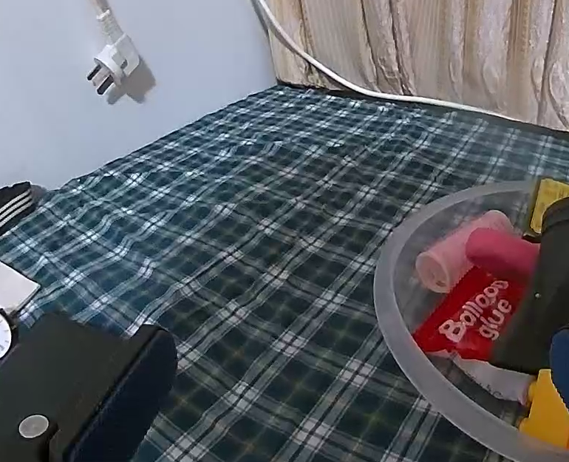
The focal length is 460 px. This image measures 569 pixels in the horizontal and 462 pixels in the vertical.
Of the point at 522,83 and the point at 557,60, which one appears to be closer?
the point at 557,60

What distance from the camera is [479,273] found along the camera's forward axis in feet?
0.717

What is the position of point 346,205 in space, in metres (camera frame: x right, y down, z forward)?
(0.046, -0.019, 0.334)

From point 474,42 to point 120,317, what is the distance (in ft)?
1.416

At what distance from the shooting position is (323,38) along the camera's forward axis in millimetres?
532

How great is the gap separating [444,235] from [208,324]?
5.75 inches

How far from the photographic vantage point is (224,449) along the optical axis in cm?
17.6

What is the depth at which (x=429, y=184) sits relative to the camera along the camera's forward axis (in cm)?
35.4

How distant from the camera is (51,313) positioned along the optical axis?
24.4 cm

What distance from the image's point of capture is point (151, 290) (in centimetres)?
26.2

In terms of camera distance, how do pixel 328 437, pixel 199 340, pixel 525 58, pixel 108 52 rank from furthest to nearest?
pixel 525 58 → pixel 108 52 → pixel 199 340 → pixel 328 437

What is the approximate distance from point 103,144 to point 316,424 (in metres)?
0.357

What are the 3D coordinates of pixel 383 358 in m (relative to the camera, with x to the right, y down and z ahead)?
(0.046, 0.062, 0.211)

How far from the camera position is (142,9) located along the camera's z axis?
16.35 inches

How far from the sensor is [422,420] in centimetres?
17.8

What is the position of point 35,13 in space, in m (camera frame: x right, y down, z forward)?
(-0.227, -0.179, 0.323)

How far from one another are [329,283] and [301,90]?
0.379 metres

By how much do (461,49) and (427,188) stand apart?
20.9 cm

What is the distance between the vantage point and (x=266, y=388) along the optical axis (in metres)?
0.203

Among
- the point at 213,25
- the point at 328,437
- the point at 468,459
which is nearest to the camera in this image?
the point at 468,459

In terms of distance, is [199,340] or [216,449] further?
[199,340]

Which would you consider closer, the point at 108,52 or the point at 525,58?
the point at 108,52

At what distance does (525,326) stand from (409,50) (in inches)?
16.30
